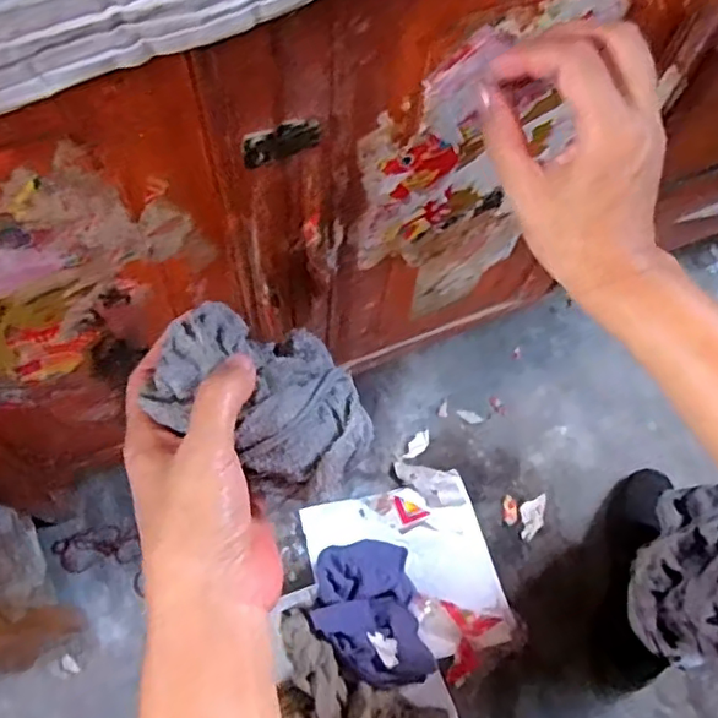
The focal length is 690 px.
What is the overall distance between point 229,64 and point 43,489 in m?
0.600

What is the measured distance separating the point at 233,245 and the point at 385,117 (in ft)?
0.391

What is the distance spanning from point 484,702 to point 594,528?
0.812ft

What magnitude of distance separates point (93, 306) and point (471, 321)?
411 mm

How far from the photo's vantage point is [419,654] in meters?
0.774

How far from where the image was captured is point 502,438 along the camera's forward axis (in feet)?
2.978

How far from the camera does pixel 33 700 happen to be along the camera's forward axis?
2.503ft

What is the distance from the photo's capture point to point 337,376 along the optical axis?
0.353 m

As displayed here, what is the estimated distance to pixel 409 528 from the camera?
0.850 metres

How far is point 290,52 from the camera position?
0.305 m

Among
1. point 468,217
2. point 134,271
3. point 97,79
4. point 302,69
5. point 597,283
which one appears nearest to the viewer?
point 97,79

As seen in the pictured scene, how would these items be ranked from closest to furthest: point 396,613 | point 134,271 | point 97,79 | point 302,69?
point 97,79 < point 302,69 < point 134,271 < point 396,613

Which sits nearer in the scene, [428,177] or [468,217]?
[428,177]

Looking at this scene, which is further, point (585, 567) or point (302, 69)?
point (585, 567)

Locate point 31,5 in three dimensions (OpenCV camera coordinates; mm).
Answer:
(-111, -120, 234)

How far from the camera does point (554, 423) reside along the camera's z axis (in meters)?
0.921

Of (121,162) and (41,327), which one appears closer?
(121,162)

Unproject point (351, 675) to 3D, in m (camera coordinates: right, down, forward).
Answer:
(-0.009, 0.345, 0.751)

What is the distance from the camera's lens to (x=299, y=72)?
1.045 feet

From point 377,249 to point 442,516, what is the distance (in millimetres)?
452

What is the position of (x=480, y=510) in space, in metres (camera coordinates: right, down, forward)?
(0.155, 0.192, 0.874)

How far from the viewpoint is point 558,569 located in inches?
33.13

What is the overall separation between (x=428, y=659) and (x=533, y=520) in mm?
215
